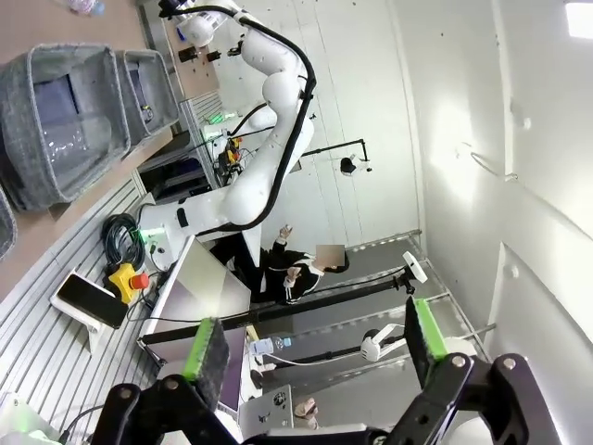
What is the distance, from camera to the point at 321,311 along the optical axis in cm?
338.1

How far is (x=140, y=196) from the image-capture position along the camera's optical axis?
0.990 metres

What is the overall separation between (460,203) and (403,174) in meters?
1.014

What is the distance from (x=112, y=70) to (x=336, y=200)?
3485 mm

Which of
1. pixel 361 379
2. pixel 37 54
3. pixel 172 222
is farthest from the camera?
pixel 361 379

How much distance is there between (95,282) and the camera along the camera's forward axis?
67.7cm

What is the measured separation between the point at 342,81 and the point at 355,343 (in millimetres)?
2648

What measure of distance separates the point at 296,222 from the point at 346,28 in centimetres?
229.2

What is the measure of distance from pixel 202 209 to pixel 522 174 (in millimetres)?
1964

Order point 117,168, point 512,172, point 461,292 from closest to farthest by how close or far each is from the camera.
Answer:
point 117,168 < point 512,172 < point 461,292

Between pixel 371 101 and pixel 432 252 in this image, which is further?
pixel 432 252

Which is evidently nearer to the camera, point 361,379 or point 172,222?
point 172,222

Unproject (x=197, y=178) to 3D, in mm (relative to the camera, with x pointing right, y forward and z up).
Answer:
(-743, 2397, 373)

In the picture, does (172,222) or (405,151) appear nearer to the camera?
(172,222)

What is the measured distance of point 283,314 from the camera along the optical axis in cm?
62.8

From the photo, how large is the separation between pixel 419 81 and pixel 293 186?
71.45 inches

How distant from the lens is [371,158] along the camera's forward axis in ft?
12.077

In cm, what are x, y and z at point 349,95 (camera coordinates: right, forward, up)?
(55.6, 336.1, 141.8)

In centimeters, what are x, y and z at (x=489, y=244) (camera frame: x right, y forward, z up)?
(158.3, 245.0, -12.8)

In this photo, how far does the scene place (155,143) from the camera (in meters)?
0.869

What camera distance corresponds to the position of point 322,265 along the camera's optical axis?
2.773 metres

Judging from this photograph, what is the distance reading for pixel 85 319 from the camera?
0.534m

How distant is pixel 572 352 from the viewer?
148.5 centimetres
